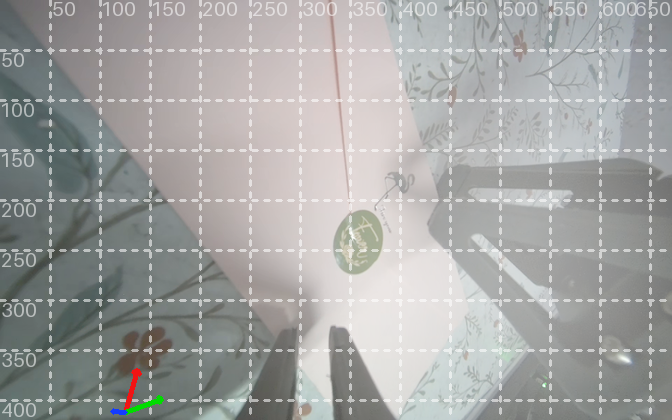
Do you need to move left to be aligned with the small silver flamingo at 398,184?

No.

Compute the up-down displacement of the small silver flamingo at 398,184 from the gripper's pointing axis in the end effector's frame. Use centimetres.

From the hand camera's perspective, the small silver flamingo at 398,184 is offset from the gripper centerline by 4.6 centimeters up.

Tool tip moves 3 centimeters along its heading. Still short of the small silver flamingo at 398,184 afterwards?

Yes.

